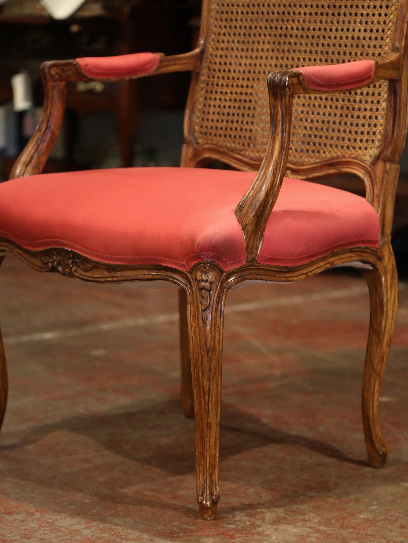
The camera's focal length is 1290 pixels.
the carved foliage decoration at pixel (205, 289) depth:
1.90 m
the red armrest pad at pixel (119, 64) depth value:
2.28 m
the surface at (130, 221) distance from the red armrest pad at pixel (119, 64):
0.46 m
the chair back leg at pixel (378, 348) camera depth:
2.19 m
